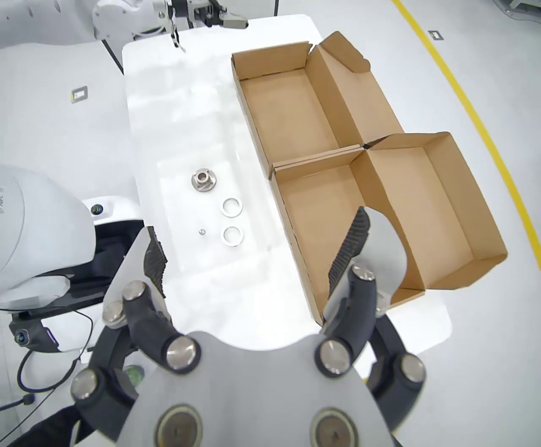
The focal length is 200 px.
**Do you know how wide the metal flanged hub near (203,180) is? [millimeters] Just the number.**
56

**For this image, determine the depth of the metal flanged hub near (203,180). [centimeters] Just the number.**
45.8

